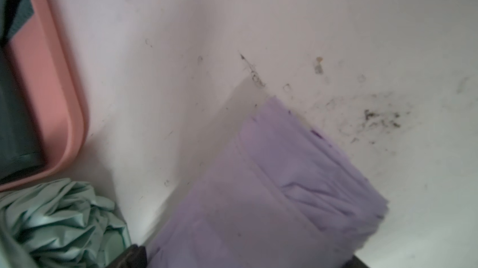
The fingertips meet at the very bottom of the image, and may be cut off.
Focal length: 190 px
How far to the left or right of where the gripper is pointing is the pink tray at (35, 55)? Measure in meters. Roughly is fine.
Left by 0.14 m.
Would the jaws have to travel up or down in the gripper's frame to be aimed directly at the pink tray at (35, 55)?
Up.
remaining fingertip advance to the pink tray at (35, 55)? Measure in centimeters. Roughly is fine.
Around 8 cm.
